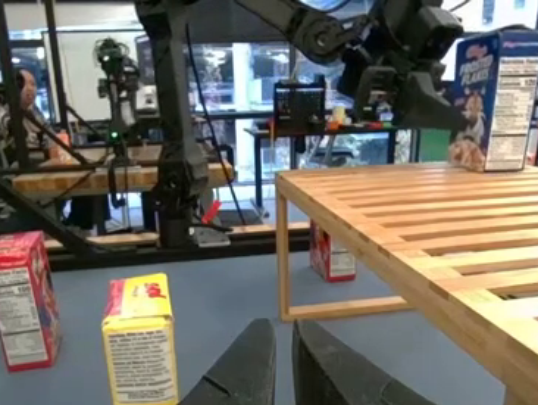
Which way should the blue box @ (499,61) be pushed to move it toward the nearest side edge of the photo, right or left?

Right.

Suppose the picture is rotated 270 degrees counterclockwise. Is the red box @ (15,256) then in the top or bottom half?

Top.

